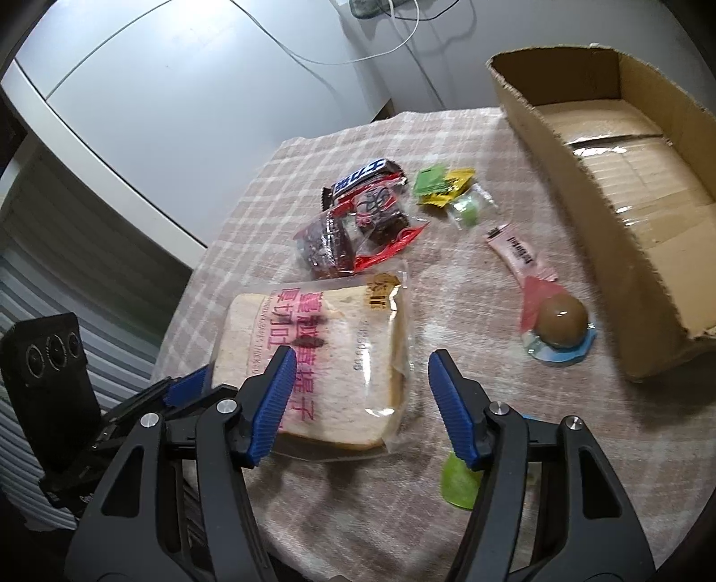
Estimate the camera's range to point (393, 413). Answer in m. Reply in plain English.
It's 0.104 m away.
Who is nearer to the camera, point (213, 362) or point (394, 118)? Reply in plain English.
Point (213, 362) is closer.
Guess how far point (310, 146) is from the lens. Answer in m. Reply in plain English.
0.360 m.
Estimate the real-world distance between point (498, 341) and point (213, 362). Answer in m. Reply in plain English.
I'd say 0.157 m.
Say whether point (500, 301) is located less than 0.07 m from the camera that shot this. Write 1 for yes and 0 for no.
0
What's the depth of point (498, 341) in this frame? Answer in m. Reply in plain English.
0.124 m.
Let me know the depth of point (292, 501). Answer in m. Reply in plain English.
About 0.124 m.
